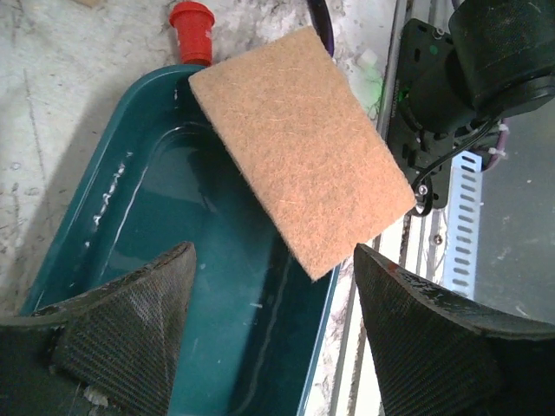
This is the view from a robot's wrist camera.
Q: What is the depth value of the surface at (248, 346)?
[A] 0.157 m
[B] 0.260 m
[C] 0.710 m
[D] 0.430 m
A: [B] 0.260 m
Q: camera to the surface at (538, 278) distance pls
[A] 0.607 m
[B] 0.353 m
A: [B] 0.353 m
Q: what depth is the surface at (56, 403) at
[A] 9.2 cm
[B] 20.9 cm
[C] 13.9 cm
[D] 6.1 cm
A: [D] 6.1 cm
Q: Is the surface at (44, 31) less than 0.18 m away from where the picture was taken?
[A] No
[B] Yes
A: [A] No
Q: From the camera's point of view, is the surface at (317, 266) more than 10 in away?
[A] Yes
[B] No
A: [B] No
